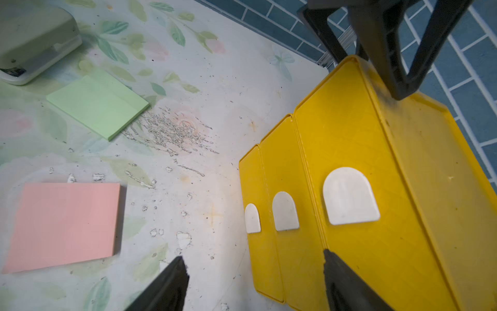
From the jaws, how far left or right is the green note @ column 95, row 99?
left: 21 cm
Teleop check — nudging the hand 10 cm forward, would it still be short of the green note @ column 95, row 99? True or false?
true
